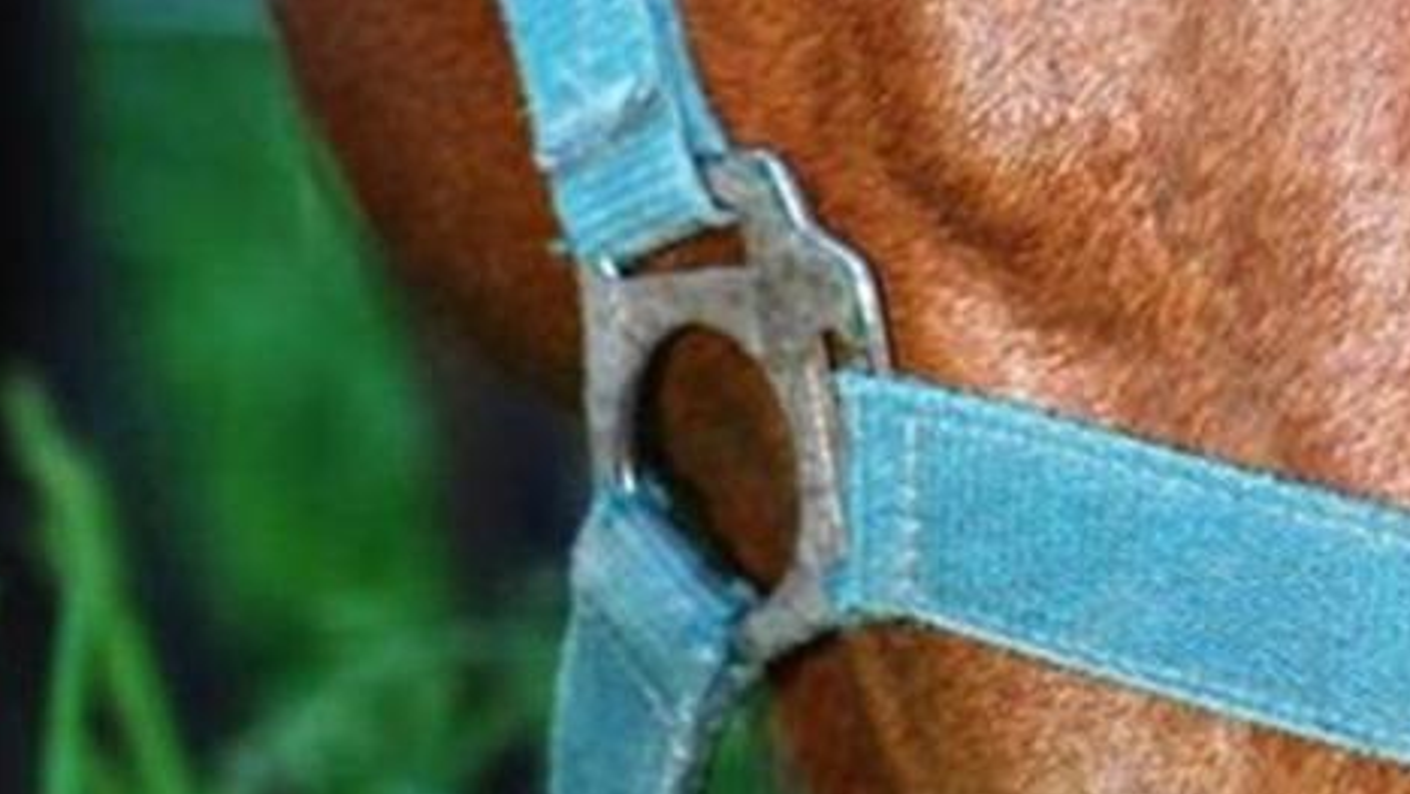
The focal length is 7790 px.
Q: longest dimension the halter buckle at (783, 336)
A: about 0.064 metres
Q: Work out how far the halter buckle at (783, 336) is from the camera's viewpoint.
A: about 0.990 metres
